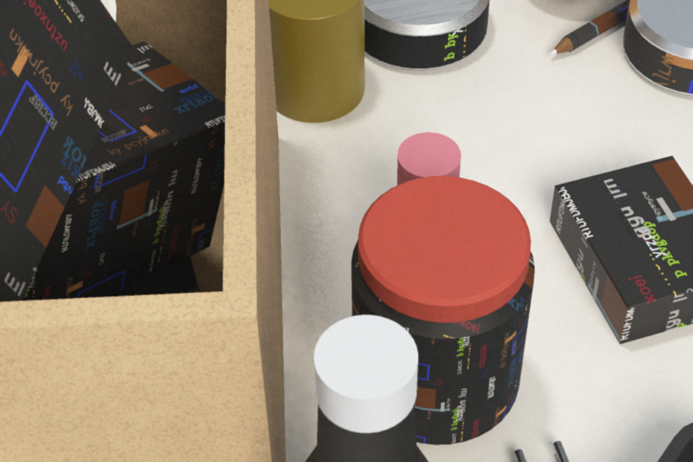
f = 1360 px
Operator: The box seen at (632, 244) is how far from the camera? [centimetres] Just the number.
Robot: 68.3
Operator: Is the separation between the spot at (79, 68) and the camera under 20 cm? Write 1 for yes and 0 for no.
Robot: 0
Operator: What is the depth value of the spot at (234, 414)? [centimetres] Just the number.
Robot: 45.5
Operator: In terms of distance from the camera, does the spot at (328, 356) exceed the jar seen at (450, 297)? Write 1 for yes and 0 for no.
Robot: 0
